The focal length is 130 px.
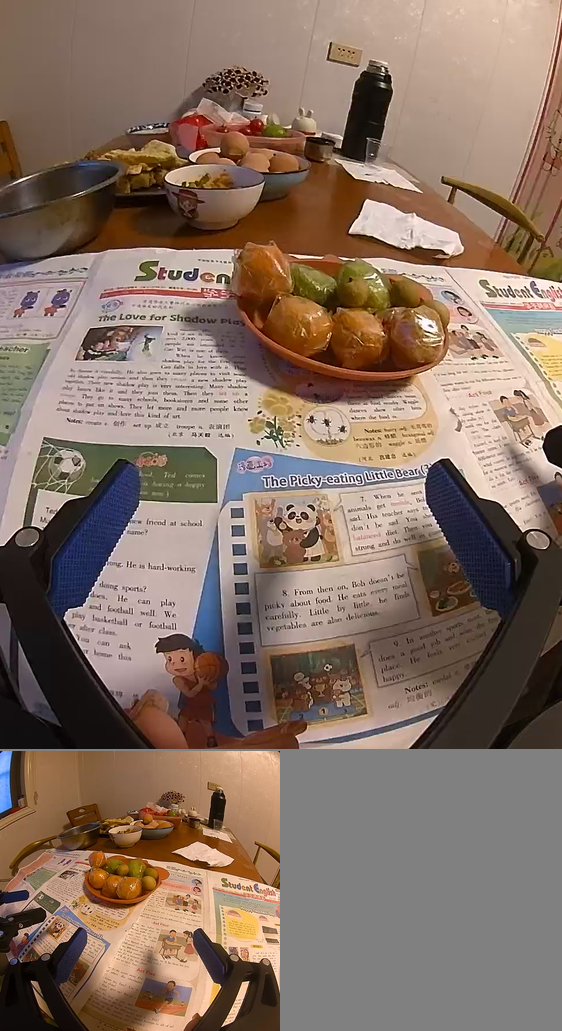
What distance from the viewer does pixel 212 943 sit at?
8.1 centimetres

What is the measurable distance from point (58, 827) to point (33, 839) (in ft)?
1.031

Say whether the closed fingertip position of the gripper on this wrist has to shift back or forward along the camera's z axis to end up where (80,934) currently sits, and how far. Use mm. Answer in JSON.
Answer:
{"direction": "back", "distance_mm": 31}

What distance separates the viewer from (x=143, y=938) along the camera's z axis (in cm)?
18.1

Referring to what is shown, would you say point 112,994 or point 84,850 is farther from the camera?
point 84,850

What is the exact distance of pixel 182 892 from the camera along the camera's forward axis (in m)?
0.251

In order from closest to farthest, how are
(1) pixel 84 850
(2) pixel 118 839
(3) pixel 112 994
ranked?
(3) pixel 112 994 < (2) pixel 118 839 < (1) pixel 84 850

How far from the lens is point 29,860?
2.601ft

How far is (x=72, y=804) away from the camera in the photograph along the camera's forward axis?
1.049m

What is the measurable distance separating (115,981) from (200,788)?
4.253 feet

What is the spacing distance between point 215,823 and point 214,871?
51.3cm

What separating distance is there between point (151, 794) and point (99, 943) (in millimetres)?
1238

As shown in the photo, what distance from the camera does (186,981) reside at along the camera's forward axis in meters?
0.128

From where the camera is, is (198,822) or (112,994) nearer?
(112,994)

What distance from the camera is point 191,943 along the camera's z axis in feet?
0.556

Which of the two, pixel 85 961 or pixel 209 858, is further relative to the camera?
pixel 209 858

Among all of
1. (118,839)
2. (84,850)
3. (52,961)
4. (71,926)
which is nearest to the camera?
(52,961)

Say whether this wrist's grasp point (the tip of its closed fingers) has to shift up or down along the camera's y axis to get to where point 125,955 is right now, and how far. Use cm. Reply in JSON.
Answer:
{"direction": "down", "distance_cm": 4.7}

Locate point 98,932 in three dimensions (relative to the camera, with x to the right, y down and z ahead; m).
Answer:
(-0.063, 0.063, 0.189)

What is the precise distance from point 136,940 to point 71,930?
10.8 centimetres

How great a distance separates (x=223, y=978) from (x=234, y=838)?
811mm

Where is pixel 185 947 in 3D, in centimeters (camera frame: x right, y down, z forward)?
(6.4, 7.9, 16.5)

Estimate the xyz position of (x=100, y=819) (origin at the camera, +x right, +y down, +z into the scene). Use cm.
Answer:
(-42.7, -77.3, 124.0)

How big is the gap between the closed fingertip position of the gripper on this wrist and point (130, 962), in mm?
61

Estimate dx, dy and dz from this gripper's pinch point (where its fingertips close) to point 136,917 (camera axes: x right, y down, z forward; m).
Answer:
(-0.006, 0.004, 0.080)

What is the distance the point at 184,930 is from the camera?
0.186m

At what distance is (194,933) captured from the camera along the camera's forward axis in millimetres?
107
